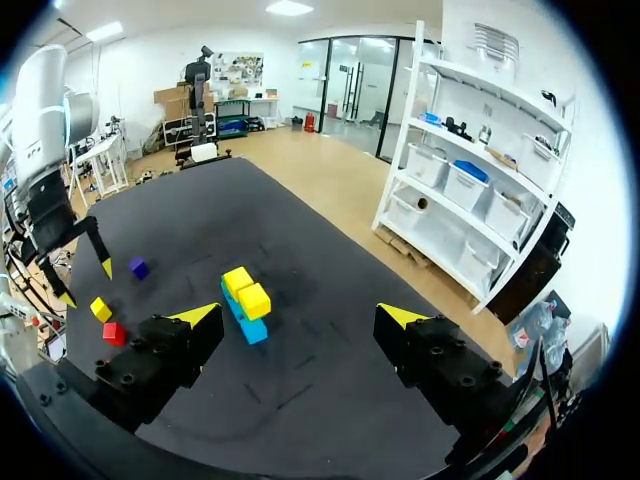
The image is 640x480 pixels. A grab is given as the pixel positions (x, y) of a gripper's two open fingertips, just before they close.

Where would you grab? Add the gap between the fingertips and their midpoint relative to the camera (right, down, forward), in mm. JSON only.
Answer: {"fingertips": [[130, 282], [153, 263]], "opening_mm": 67, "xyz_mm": [-327, 80, 322]}

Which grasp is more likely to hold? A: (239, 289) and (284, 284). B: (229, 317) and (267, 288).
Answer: B

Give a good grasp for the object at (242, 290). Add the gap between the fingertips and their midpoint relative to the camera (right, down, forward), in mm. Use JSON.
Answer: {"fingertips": [[224, 302], [271, 297]], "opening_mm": 66, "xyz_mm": [-79, 91, 268]}

